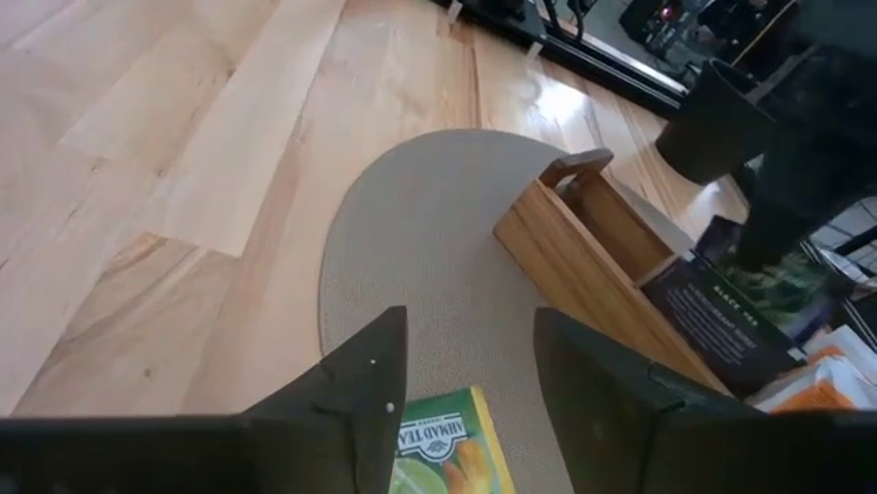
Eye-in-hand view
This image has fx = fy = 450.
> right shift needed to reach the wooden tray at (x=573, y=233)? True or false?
True
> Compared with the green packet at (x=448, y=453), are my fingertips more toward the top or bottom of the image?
Top
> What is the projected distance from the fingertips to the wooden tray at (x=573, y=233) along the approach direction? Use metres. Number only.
0.141
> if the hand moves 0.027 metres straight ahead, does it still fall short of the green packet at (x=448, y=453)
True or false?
True
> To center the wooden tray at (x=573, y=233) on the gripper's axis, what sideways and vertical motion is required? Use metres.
right 0.067 / down 0.024
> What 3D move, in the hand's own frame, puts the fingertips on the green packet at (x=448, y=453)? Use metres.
left 0.005 / down 0.087 / forward 0.046
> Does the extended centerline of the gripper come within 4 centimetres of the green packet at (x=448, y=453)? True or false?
False
